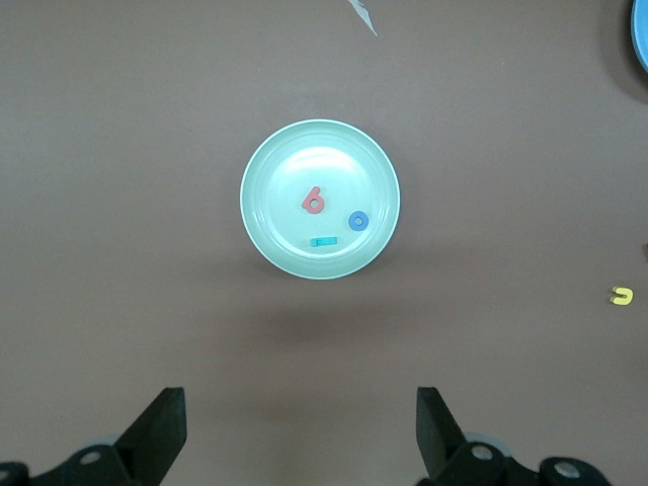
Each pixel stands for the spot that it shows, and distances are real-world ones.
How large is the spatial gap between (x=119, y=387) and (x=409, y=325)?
1.369 feet

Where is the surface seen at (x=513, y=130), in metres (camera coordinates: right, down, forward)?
(0.236, -0.149, 0.494)

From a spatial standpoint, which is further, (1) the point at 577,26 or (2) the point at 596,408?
(2) the point at 596,408

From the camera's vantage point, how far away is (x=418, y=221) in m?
0.513

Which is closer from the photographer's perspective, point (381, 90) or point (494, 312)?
point (381, 90)

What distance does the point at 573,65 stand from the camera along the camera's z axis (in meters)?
0.481

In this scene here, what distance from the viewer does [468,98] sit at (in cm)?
48.7

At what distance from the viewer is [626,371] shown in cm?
54.9

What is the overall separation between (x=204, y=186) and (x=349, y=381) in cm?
33.0

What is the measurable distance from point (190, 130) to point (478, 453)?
0.488 metres

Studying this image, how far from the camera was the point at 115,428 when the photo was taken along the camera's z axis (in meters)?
0.563

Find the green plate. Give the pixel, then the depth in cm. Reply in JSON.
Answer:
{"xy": [285, 182], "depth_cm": 49.7}

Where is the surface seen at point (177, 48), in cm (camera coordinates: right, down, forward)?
(-18.3, -24.5, 47.7)

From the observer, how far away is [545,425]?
0.562 m

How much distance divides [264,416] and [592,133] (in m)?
0.581

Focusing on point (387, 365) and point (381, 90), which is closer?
point (381, 90)

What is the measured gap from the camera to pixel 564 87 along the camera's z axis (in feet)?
1.592

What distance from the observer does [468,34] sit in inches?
18.70
